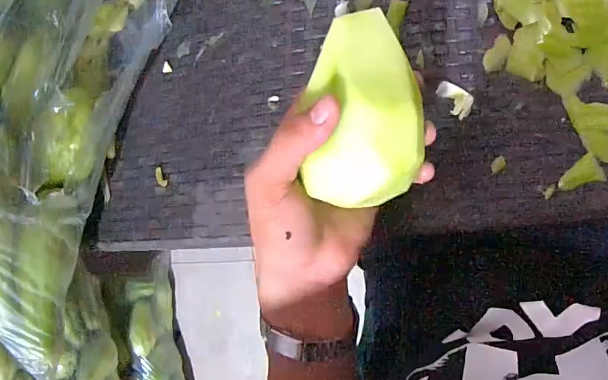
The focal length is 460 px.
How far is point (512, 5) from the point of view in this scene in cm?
31.1

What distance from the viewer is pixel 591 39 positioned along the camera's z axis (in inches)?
11.37

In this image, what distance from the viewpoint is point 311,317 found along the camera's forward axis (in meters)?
0.296

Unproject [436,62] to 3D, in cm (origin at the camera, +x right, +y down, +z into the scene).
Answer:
(10.0, -10.0, 34.0)

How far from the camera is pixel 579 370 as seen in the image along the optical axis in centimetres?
27.0

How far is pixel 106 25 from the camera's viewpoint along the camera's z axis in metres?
0.447

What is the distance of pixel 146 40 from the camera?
0.433m

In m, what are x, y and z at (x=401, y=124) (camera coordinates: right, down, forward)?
(0.050, -0.034, 0.233)

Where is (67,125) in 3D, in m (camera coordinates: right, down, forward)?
(-0.221, -0.054, 0.380)

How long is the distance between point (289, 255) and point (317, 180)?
5.0 cm

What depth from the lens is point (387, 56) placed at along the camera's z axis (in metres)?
0.236

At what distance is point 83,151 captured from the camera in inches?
15.81

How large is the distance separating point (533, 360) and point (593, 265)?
0.323 feet

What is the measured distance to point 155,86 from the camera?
0.431 metres
